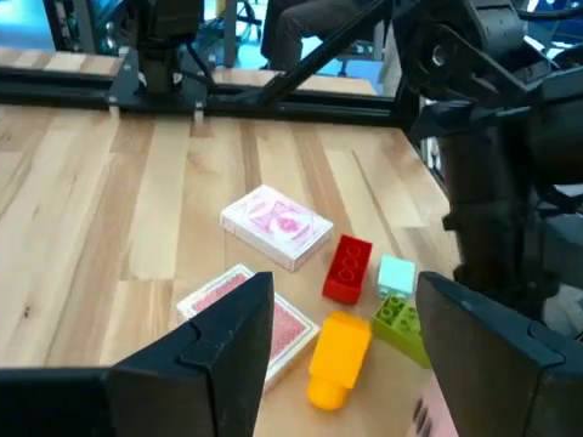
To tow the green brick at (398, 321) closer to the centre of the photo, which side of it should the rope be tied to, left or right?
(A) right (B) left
(B)
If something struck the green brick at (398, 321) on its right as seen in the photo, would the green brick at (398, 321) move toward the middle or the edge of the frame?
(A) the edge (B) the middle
(B)
